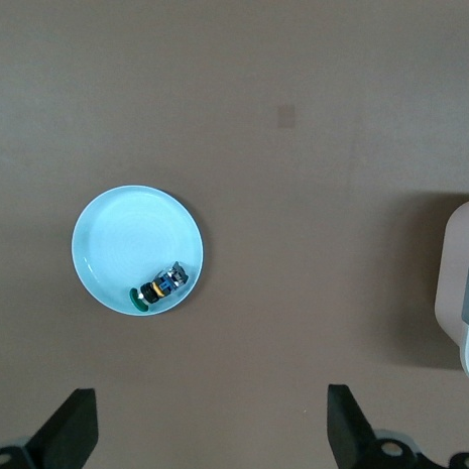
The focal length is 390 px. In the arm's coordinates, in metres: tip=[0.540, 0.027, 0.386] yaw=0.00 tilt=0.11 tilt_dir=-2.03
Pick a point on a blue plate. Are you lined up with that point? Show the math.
Blue plate: pixel (133, 231)
Spot straight below the gripper: (244, 239)
Gap right in the image ~ -0.158 m
Gap up in the image ~ 0.014 m
Image right, in the arm's axes = (cos(yaw), sin(yaw)) = (cos(0.00), sin(0.00)) = (1.000, 0.000)
Image up, in the arm's axes = (-sin(yaw), cos(yaw)) = (0.000, 1.000)
Move = gap right * image right + gap up * image up = -0.158 * (1.000, 0.000) + 0.014 * (0.000, 1.000) = (-0.158, 0.014) m
New position = tip + move = (0.540, 0.027) + (-0.158, 0.014) = (0.382, 0.041) m
Length of the move = sqrt((-0.158)**2 + 0.014**2) = 0.159 m
Lined up (within 0.02 m)? 0.159 >= 0.02, so no
